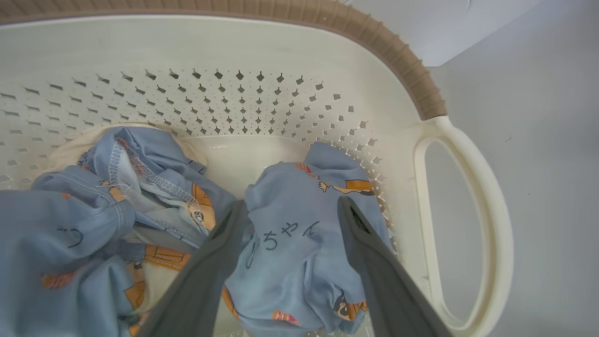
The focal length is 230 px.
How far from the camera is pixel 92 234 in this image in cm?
13.3

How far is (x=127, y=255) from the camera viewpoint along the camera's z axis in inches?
5.50

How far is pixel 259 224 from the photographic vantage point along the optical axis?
0.139 meters

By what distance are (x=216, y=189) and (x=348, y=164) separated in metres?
0.119

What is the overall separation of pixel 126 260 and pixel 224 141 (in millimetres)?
116

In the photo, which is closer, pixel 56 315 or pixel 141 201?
pixel 56 315

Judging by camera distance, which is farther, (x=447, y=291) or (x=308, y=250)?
(x=447, y=291)

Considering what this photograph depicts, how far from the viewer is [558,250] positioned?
1.009ft

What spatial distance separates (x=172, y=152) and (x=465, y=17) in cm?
23.6

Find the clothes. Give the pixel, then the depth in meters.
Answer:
(290, 243), 0.126 meters

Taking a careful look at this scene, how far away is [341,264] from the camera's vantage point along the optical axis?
13.4 cm

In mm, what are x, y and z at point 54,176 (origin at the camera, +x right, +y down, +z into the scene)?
(-166, 8, 149)

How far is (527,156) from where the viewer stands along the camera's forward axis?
0.311 meters

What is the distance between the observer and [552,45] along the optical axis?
1.161 ft

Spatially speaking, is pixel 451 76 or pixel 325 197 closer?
pixel 325 197

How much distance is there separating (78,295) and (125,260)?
2.8 cm

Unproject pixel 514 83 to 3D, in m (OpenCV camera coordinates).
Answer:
(0.306, -0.118, 0.321)

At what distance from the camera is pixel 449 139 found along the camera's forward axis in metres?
0.096
